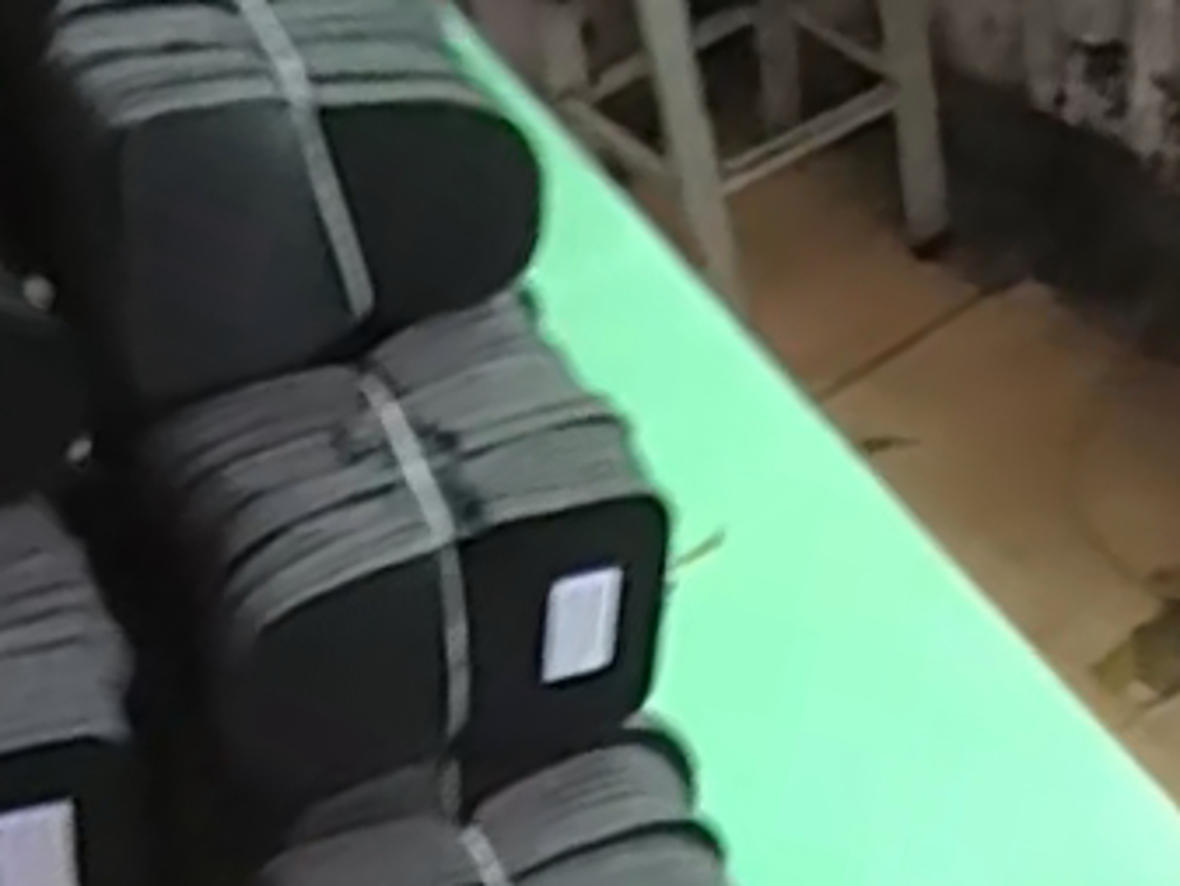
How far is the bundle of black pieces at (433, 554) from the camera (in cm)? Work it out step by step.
Edge pixels: (209, 668), (664, 500)
True span ≈ 16.4 cm
Apparent span = √((664 - 209)² + (668 - 500)²) = 485 px
Focal length ≈ 1980 px
Distance from the camera = focal length · true span / apparent span = 1980 · 16.4 / 485 = 67.0 cm
